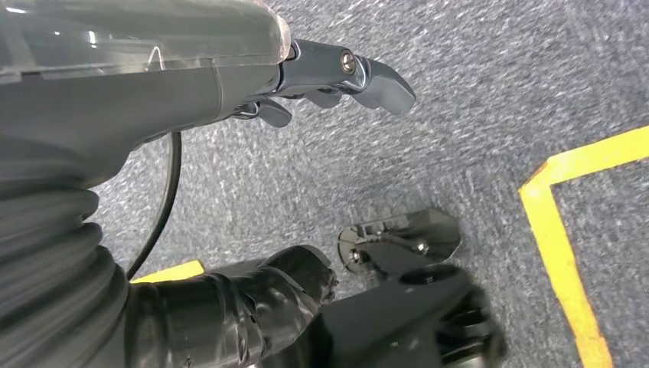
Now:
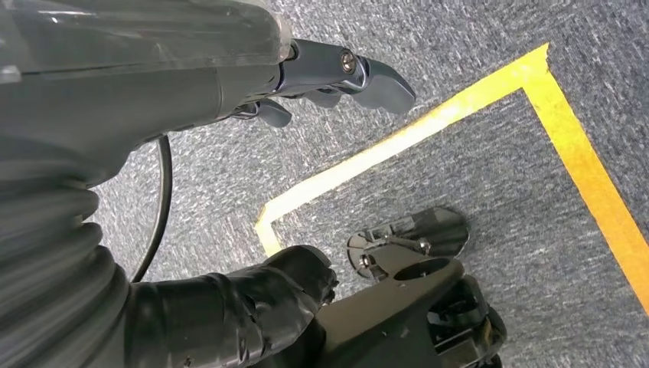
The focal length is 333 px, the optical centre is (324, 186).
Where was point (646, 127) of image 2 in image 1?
out of view
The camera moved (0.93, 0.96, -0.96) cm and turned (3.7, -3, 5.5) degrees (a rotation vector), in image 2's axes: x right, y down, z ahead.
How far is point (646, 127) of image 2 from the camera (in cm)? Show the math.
Same point in image 1: out of view, so can't triangulate
Depth ~ 23.7 cm
